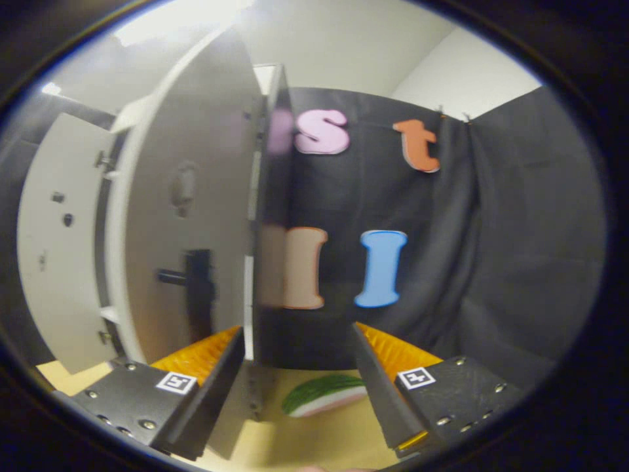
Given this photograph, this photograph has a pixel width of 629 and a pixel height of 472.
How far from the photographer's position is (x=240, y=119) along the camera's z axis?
0.822 ft

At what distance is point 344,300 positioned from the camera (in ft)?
2.329

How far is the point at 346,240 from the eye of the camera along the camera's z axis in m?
0.702

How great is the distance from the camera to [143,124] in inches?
3.27

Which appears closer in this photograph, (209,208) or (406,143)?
(209,208)

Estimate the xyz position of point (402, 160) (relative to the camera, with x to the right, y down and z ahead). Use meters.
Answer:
(0.346, -0.327, 0.715)

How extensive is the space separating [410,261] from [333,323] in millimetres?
383

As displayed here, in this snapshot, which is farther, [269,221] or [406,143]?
[406,143]

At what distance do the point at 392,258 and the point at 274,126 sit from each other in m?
0.601

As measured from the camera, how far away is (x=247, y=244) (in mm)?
322

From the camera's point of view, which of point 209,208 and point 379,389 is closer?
point 379,389

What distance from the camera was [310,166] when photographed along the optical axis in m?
0.686

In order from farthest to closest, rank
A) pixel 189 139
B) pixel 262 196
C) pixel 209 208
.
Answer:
pixel 262 196
pixel 209 208
pixel 189 139

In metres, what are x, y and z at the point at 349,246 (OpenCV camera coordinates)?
(0.119, 0.041, 0.703)

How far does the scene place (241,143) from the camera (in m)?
0.268

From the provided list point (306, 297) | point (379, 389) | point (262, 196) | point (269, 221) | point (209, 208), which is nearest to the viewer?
point (379, 389)

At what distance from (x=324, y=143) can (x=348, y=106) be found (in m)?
0.259

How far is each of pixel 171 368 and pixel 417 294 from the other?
82.2cm

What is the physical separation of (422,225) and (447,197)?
19.4 centimetres

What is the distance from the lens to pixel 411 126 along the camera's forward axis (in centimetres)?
72.7

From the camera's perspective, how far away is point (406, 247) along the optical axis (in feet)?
2.342

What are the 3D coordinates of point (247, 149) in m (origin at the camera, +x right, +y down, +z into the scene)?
(-0.103, -0.157, 0.294)

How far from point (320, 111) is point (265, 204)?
625mm
